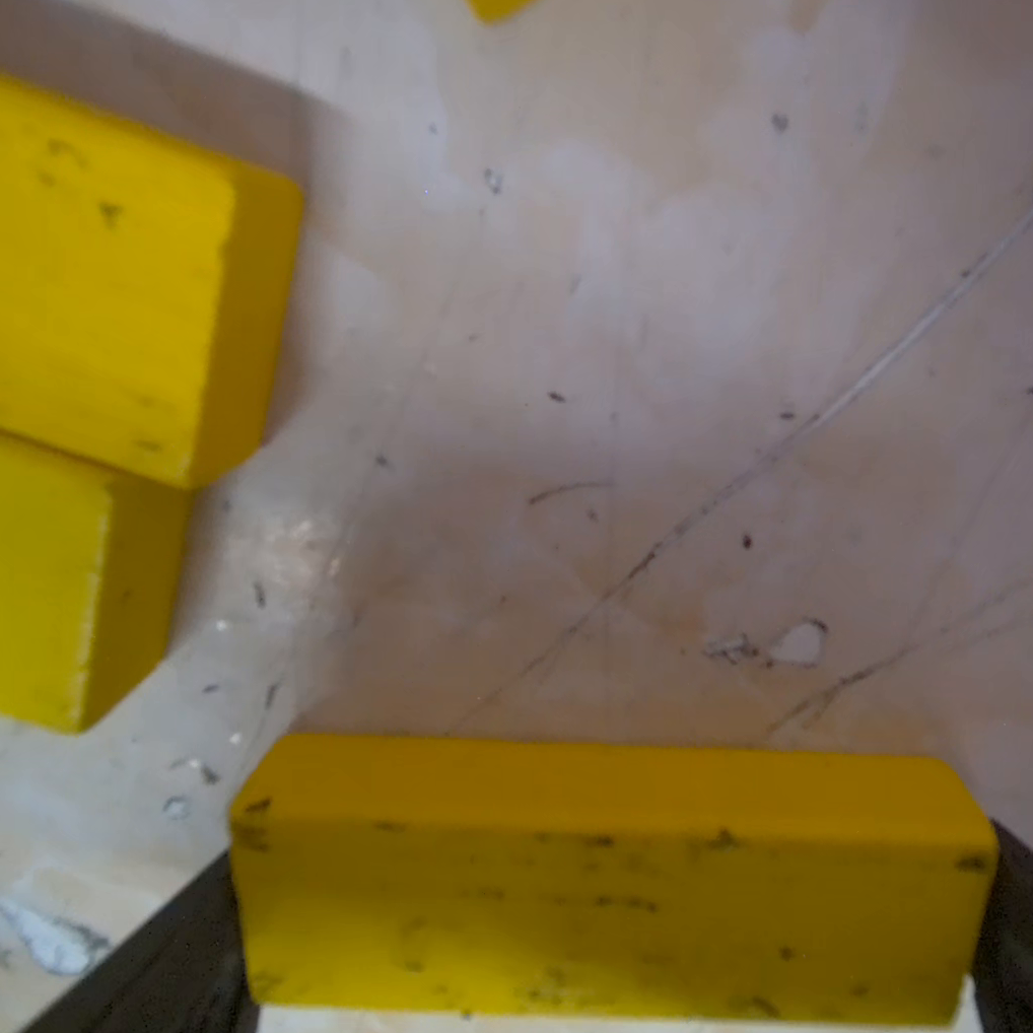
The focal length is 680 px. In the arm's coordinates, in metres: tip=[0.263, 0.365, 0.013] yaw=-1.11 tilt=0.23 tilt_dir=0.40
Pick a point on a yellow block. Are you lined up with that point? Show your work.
Yellow block: pixel (606, 908)
Spot straight below the gripper: (602, 884)
Error right in the picture ≈ 0.000 m
Error up in the picture ≈ 0.008 m, after correcting for the viewing angle (in raw pixels, the point is below the landing spot)
Picture right, in the arm's axes = (cos(yaw), sin(yaw)) = (cos(-1.11), sin(-1.11)) = (0.445, -0.896)
Picture up, in the arm's axes = (-sin(yaw), cos(yaw)) = (0.896, 0.445)
Move = error right * picture right + error up * picture up = 0.000 * (0.445, -0.896) + 0.008 * (0.896, 0.445) = (0.007, 0.004) m
Goal = tip + move = (0.263, 0.365) + (0.007, 0.004) = (0.270, 0.369) m
Distance to move = sqrt(0.007^2 + 0.004^2) = 0.008 m
Lined up (within 0.02 m)? 0.008 < 0.02, so yes
